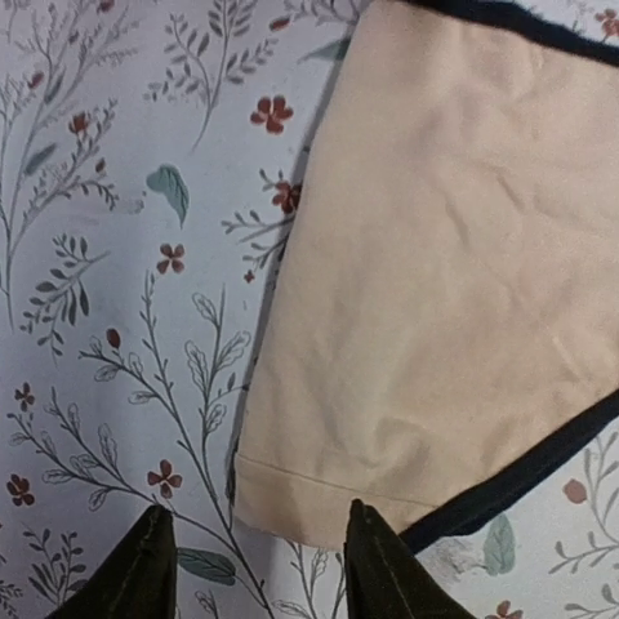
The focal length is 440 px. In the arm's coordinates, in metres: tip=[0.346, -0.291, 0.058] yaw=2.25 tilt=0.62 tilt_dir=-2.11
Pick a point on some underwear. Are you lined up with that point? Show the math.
Underwear: at (473, 306)
Going straight down, the gripper lands at: (296, 475)
Offset right in the image ≈ 0.060 m
Offset up in the image ≈ 0.055 m
Image right, in the arm's axes = (cos(yaw), sin(yaw)) = (cos(2.25), sin(2.25)) = (-0.628, 0.778)
Image up, in the arm's axes = (-sin(yaw), cos(yaw)) = (-0.778, -0.628)
Move = offset right × image right + offset up × image up = 0.060 × (-0.628, 0.778) + 0.055 × (-0.778, -0.628) = (-0.080, 0.012) m
Target = tip + move = (0.346, -0.291) + (-0.080, 0.012) = (0.266, -0.279) m
Distance to move = √((-0.080)² + 0.012²) = 0.081 m
Lined up (within 0.02 m)? 0.081 ≥ 0.02, so no
